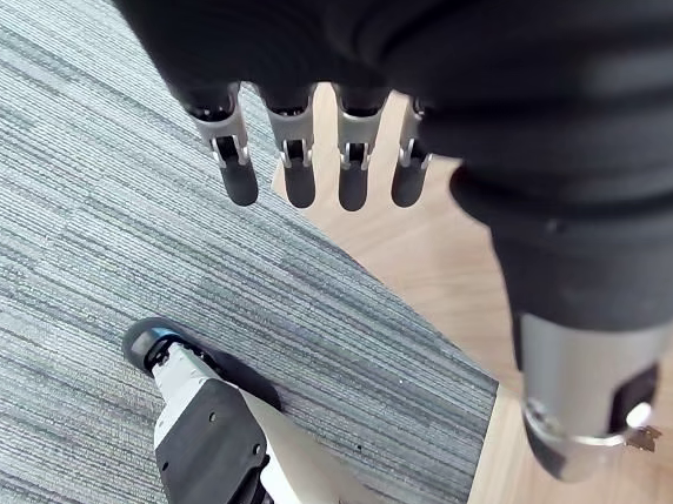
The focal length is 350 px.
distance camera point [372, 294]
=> 0.492 meters from the camera.
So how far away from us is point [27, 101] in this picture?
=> Looks like 0.427 meters.
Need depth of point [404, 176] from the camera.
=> About 0.157 meters from the camera.
